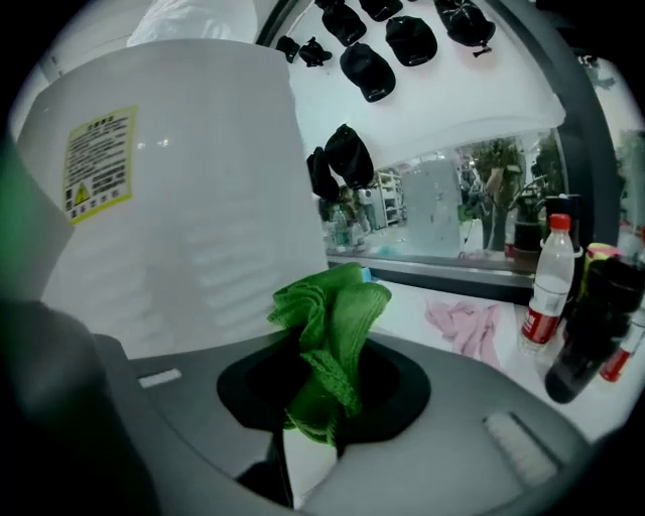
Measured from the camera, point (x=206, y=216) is 0.077m away.
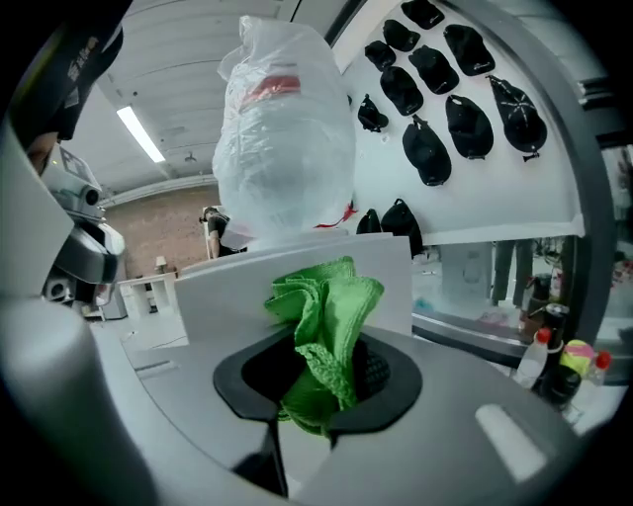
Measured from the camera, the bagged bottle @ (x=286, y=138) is 0.153m away.
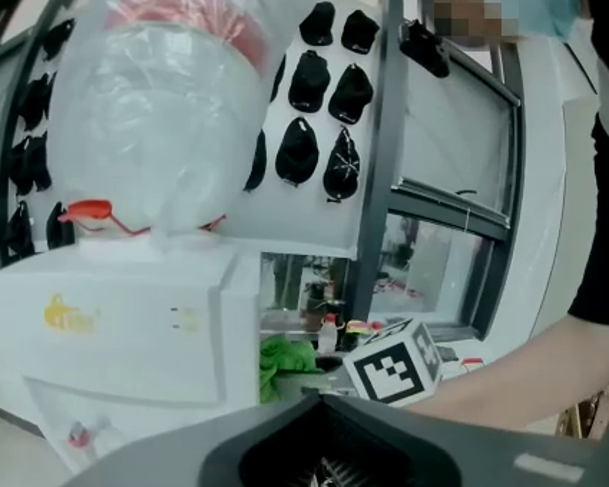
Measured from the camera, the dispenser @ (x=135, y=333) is 0.119m away.
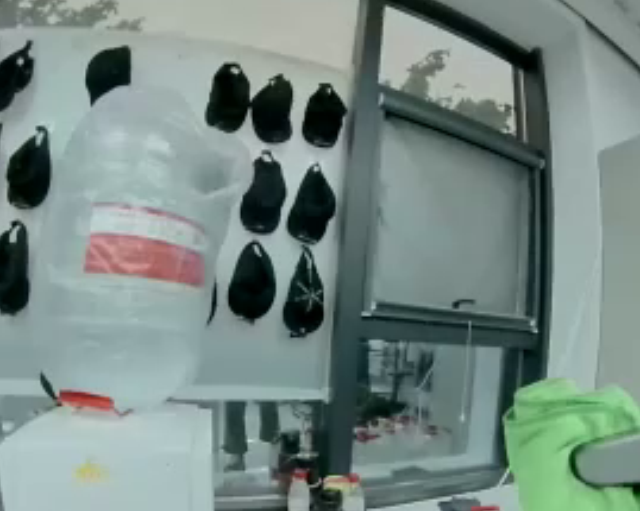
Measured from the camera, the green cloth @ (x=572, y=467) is 0.150m away.
